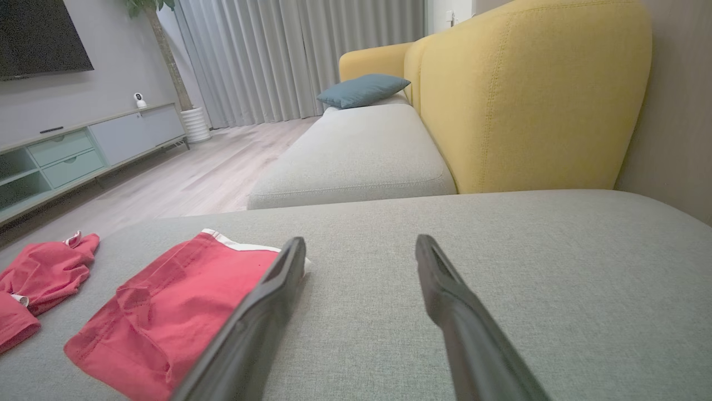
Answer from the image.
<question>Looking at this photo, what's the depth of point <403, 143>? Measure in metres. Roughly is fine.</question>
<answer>0.86 m</answer>
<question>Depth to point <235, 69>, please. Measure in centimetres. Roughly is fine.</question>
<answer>351 cm</answer>
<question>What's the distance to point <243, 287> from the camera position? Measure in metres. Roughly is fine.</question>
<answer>0.26 m</answer>
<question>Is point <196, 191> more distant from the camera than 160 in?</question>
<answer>nope</answer>
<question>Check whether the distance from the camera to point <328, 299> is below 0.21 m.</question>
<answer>nope</answer>
